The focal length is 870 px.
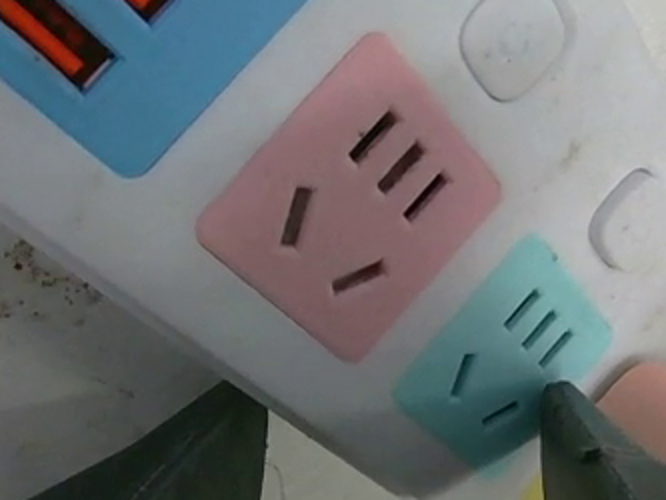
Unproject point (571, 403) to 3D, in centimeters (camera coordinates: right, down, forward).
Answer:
(3.5, 2.2, 12.3)

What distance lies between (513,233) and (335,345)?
3.1 centimetres

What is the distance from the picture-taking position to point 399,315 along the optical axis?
4.77 inches

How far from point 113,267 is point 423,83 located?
0.04m

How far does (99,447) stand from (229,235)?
0.06 meters

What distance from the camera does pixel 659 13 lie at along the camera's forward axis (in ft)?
0.55

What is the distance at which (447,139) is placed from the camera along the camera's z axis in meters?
0.11

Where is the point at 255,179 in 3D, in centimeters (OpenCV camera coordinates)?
(-0.9, -0.8, 10.4)

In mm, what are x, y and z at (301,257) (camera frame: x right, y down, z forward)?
(-4, 1, 110)

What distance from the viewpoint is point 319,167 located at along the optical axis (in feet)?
0.35

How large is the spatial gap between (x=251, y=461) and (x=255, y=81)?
0.06 m

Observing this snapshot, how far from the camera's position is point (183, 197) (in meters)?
0.10

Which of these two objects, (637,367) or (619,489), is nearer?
(619,489)

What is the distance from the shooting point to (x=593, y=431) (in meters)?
0.11

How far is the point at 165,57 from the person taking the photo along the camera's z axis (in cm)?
9.4

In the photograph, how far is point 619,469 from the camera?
0.10 metres

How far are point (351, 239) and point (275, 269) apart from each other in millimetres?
11

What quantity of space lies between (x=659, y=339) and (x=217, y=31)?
9.9cm

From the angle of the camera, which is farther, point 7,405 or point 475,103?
point 7,405

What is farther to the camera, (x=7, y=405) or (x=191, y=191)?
(x=7, y=405)

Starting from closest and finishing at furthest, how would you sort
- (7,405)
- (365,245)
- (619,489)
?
(619,489)
(365,245)
(7,405)

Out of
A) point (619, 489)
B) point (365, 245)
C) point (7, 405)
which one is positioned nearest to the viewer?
point (619, 489)

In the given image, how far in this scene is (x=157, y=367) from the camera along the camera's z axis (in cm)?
14.4
